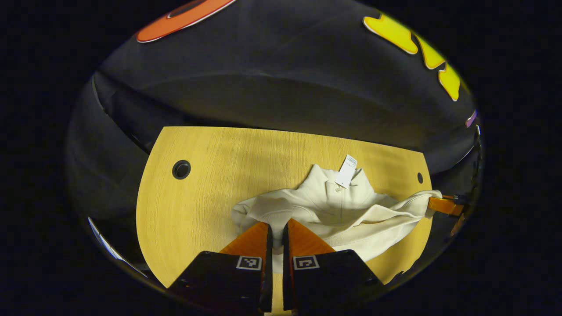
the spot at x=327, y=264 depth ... 2.1 in
